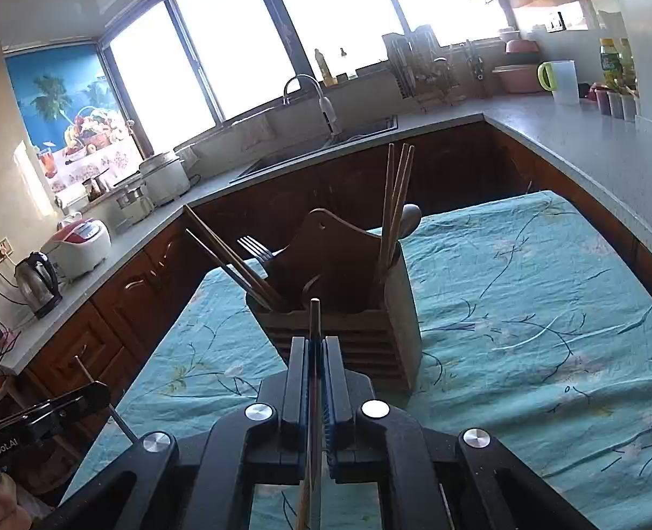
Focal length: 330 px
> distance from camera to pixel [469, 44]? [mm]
I'd say 1204 mm.
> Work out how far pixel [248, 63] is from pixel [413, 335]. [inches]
roughly 81 in
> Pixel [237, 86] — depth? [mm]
It's about 1865 mm away.
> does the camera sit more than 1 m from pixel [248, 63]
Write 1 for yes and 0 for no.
1
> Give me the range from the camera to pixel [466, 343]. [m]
I'd say 0.34 m.
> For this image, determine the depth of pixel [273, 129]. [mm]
Close to 1783 mm.
